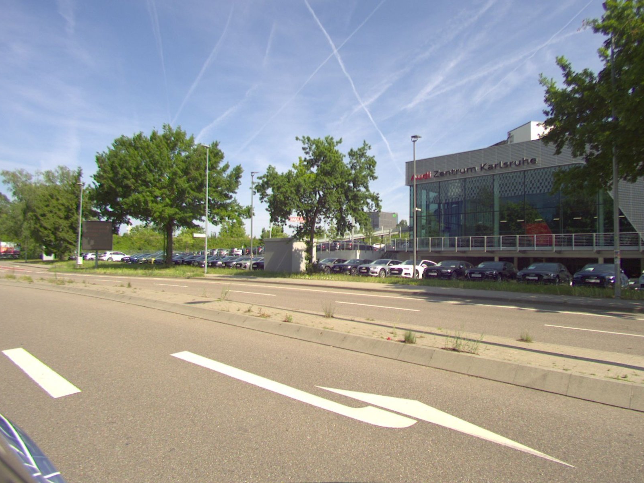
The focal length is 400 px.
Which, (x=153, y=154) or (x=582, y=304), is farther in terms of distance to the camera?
(x=153, y=154)

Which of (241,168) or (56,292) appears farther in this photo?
(241,168)

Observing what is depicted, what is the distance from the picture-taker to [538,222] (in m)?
49.5

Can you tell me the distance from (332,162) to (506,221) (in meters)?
35.2

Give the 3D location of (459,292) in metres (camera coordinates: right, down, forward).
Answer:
(5.53, 2.01, 15.97)

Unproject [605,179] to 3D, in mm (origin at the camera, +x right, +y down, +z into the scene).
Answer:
(11173, -2362, 15369)

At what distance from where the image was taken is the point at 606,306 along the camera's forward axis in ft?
38.9

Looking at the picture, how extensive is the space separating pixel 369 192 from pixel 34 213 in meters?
63.6

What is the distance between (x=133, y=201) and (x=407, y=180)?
26.5 meters

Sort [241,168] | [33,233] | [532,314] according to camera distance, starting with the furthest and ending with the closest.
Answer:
[33,233] → [241,168] → [532,314]

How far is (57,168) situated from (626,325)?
81.4 metres

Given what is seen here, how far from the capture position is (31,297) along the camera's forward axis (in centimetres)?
1360

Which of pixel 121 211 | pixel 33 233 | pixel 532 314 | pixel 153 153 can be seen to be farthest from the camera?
pixel 33 233

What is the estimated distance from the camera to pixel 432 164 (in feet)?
133

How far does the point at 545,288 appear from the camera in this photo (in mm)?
15914

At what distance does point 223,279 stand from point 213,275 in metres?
5.52

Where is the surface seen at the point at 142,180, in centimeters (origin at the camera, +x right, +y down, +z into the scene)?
(-1526, -501, 3479)

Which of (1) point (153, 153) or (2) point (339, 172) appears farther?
(1) point (153, 153)

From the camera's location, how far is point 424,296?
51.7ft

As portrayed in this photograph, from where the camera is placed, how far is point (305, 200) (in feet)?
76.9

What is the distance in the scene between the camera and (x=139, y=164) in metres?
35.3

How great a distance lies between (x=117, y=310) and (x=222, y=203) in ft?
99.8

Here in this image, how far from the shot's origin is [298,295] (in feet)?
48.7
